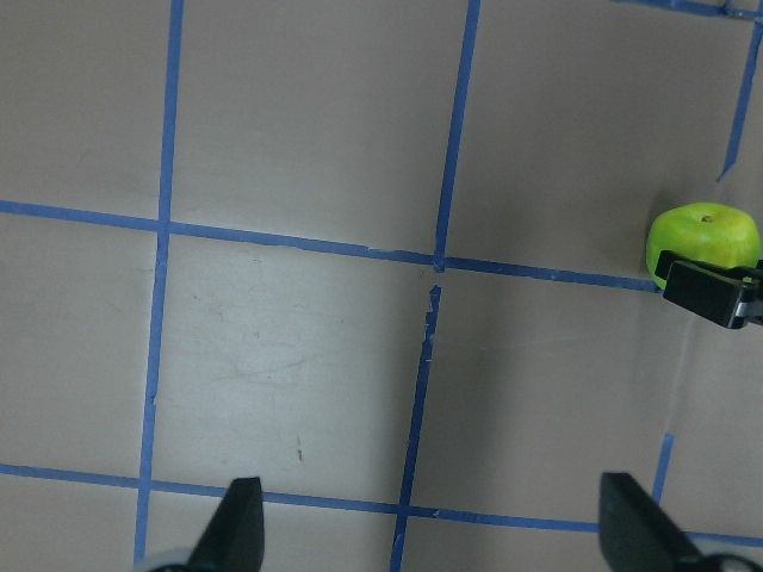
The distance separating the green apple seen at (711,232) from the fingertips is 37 cm.
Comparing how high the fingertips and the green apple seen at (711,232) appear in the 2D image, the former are lower.
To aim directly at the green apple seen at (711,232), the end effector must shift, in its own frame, up.
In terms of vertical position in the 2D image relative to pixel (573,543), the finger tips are further up.
